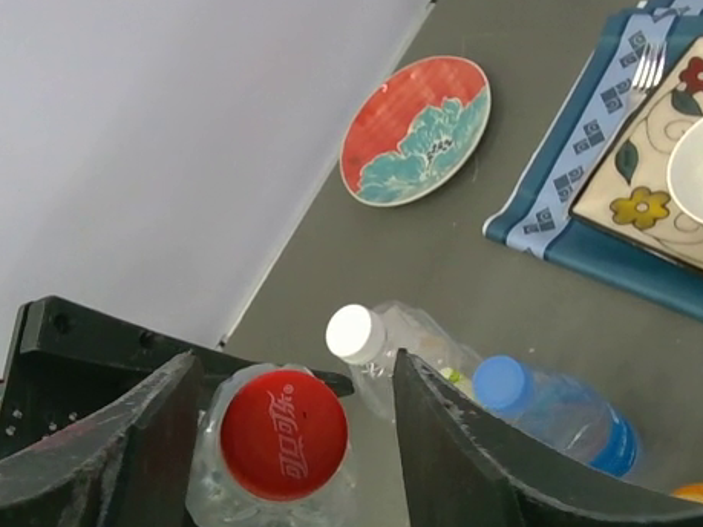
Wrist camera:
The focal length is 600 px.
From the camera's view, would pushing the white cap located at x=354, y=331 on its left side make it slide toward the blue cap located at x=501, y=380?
yes
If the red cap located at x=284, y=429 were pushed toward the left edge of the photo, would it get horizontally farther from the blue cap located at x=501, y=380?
yes
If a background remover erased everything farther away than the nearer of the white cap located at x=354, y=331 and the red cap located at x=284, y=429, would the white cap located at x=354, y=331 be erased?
yes
